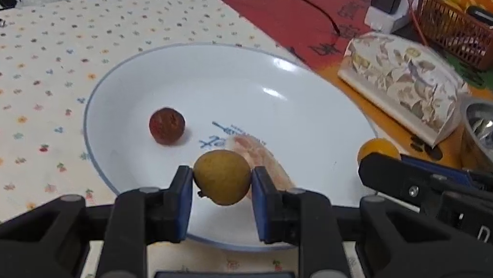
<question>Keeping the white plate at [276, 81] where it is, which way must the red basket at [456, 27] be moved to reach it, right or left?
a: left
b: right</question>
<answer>a</answer>
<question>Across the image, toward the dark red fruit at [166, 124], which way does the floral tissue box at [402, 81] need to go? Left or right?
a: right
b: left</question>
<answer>b</answer>
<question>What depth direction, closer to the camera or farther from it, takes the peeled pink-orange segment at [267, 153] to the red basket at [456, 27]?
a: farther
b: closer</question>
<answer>a</answer>
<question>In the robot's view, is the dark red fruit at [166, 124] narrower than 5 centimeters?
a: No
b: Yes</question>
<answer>b</answer>
